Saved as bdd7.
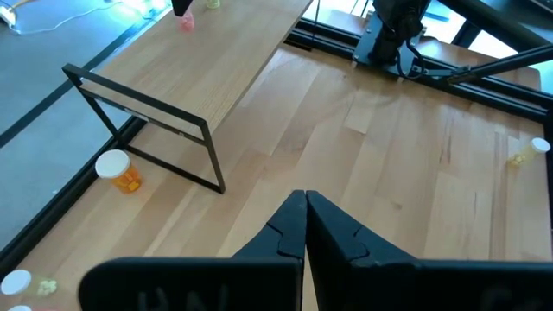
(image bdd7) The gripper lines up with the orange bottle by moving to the left.
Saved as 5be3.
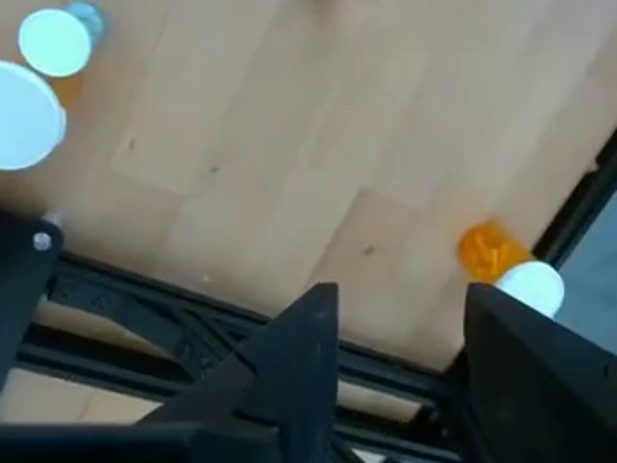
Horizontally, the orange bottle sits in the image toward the right.
